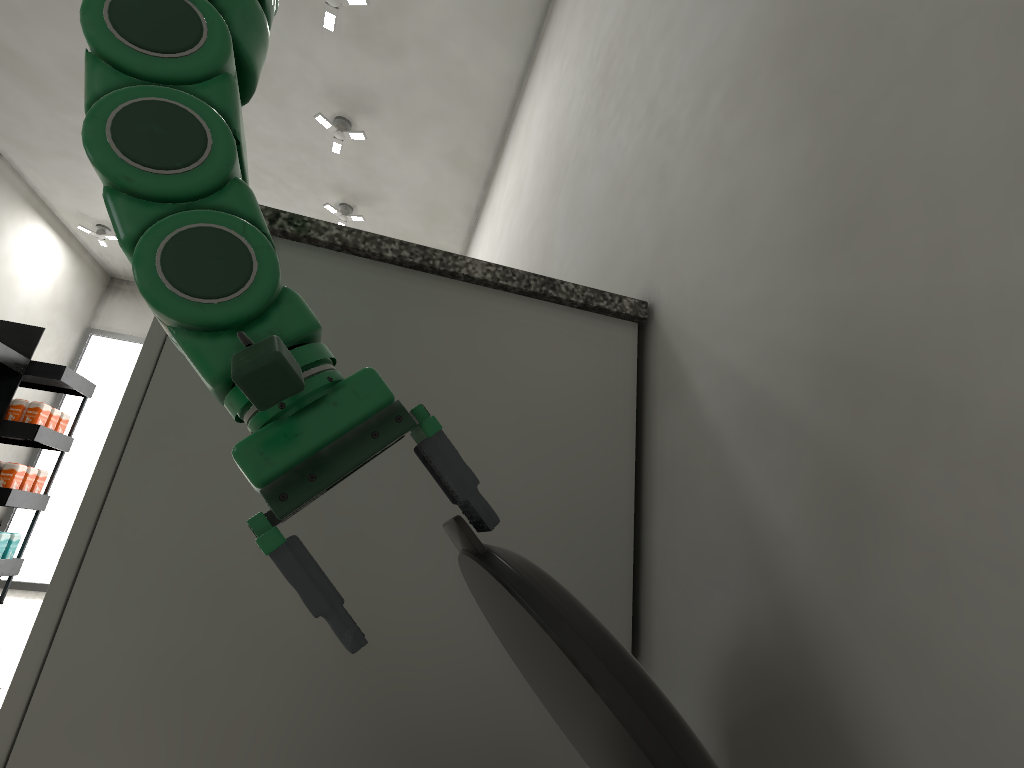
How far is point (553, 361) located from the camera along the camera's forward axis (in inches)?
26.26

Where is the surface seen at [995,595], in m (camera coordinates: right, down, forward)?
(0.257, 0.112, 0.270)

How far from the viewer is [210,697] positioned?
1.516ft

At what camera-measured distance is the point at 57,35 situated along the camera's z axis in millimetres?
2494

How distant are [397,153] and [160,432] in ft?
9.39

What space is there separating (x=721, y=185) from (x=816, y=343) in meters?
0.27

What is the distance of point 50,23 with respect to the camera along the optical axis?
243.8cm

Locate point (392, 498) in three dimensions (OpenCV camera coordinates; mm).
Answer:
(-132, 126, 559)

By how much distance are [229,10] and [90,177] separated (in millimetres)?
4311

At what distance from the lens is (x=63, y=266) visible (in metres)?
4.15

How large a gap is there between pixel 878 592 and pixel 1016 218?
0.24 m

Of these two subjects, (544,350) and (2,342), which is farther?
(2,342)

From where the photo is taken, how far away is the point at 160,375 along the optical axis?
1.748ft

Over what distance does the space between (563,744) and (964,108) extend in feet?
2.10

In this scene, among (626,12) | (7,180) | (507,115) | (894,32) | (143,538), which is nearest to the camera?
(894,32)

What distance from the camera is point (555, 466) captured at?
24.51 inches

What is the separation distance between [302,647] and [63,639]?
19.9 centimetres

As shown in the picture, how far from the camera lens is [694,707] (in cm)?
47.6

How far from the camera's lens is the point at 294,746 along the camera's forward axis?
1.534 feet

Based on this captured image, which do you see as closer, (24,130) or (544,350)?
(544,350)

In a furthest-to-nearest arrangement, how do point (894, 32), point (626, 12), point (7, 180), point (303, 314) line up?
point (7, 180), point (626, 12), point (894, 32), point (303, 314)

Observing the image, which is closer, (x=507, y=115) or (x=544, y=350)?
(x=544, y=350)

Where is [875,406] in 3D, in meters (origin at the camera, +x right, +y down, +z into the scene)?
(0.256, 0.016, 0.357)
